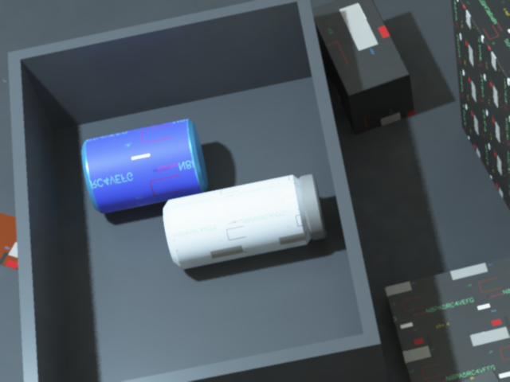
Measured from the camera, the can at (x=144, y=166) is one hundred forty-seven centimetres away.
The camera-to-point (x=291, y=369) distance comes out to one hundred twenty-eight centimetres.
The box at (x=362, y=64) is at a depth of one hundred fifty centimetres.
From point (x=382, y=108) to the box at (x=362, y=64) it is five centimetres.
